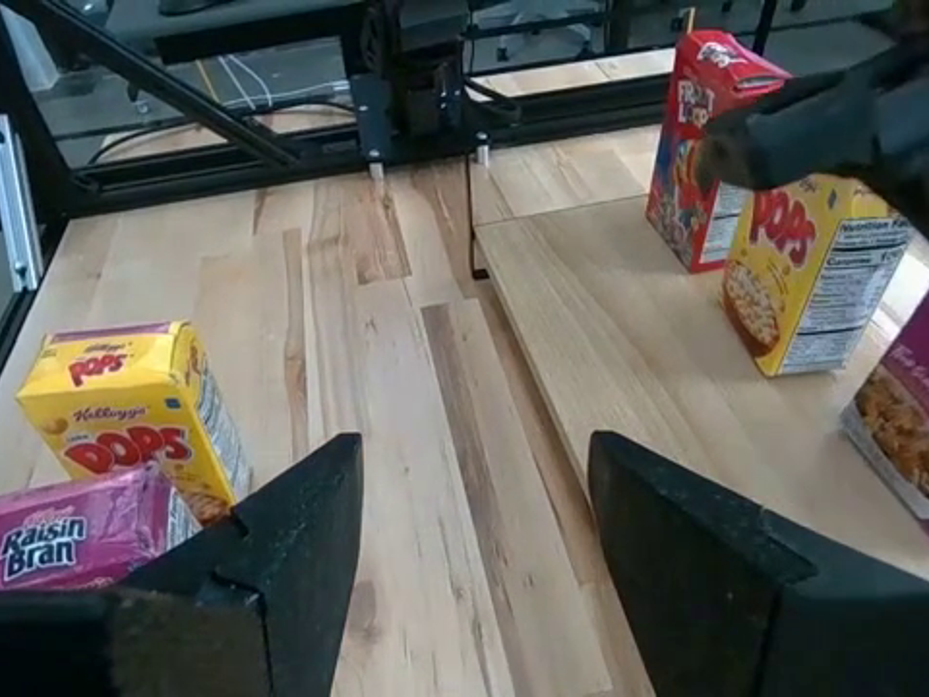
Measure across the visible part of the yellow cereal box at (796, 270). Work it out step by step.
Actual size ≈ 7.5 cm
Edges: (737, 241), (873, 309)
Apparent size = √((873 − 737)² + (309 − 241)²) = 152 px
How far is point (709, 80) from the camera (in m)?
0.350
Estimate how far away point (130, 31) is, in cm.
84.0
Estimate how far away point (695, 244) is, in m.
0.395
